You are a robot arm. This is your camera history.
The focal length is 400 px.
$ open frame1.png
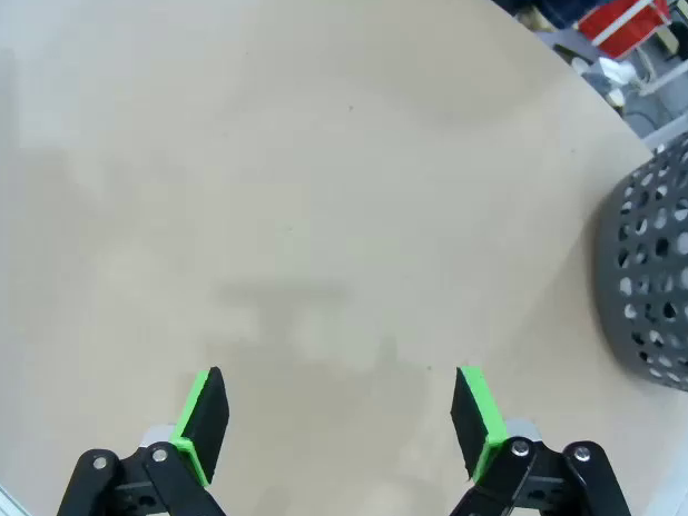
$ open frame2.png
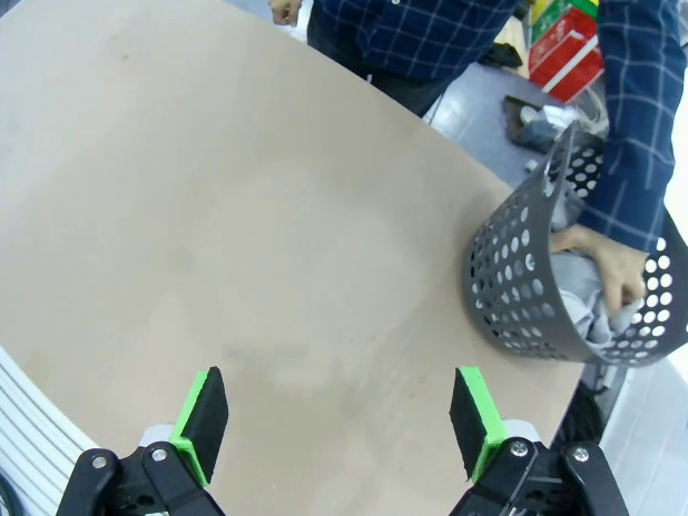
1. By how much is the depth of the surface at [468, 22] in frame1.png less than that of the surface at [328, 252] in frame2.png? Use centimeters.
17.1 centimetres.
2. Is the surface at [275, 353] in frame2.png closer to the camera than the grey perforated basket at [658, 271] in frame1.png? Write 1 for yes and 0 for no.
0
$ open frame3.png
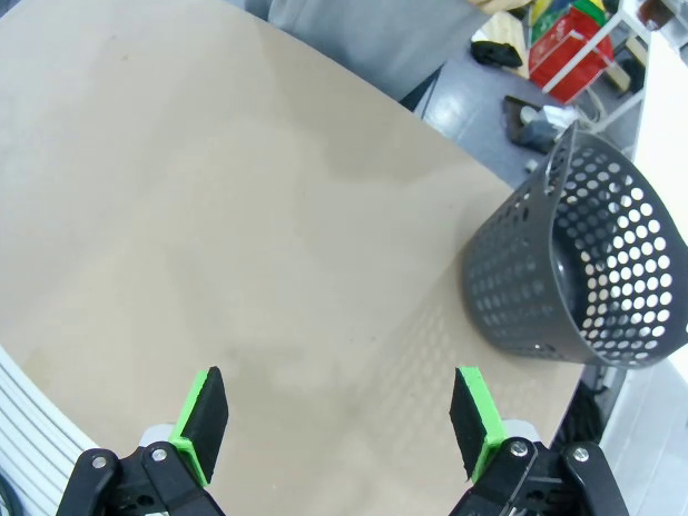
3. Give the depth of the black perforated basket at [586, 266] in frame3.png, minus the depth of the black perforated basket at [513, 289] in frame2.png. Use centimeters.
15.5 centimetres.
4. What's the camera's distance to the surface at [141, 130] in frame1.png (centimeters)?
About 24.3 centimetres.
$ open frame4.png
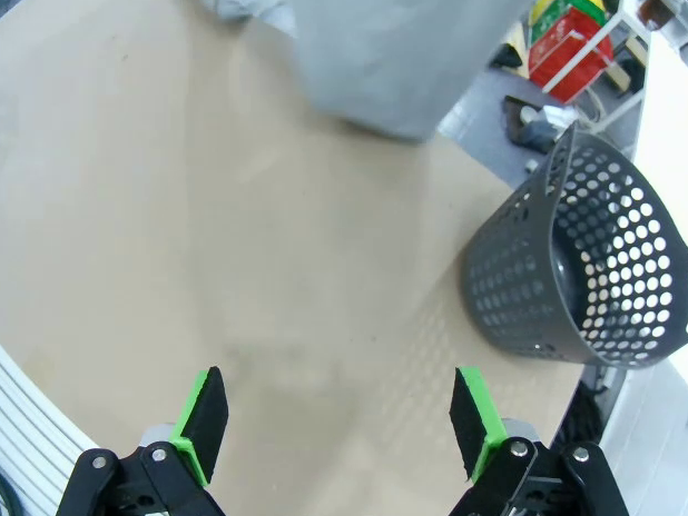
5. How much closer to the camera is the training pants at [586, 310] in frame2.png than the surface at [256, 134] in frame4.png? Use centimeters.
12.5 centimetres.
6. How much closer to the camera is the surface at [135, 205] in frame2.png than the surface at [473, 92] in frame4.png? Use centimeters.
130.9 centimetres.
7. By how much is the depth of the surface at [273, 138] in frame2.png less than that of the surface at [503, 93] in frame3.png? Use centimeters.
130.6 centimetres.
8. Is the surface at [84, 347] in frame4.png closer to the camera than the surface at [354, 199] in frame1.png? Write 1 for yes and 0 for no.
0
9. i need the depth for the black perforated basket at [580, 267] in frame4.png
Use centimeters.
About 53.2 centimetres.
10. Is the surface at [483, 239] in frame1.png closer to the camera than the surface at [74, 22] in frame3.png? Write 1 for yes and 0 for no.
1
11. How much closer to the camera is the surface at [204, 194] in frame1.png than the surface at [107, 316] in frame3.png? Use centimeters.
15.5 centimetres.
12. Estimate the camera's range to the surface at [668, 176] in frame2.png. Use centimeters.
About 31.1 centimetres.
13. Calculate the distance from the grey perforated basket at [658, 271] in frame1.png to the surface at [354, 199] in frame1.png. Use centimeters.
About 21.1 centimetres.
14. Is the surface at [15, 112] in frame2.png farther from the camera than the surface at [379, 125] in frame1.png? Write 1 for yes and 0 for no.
1
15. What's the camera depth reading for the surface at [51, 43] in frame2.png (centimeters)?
About 46.8 centimetres.
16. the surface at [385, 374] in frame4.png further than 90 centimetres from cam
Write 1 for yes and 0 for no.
0
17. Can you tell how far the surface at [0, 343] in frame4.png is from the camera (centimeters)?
About 35.7 centimetres.
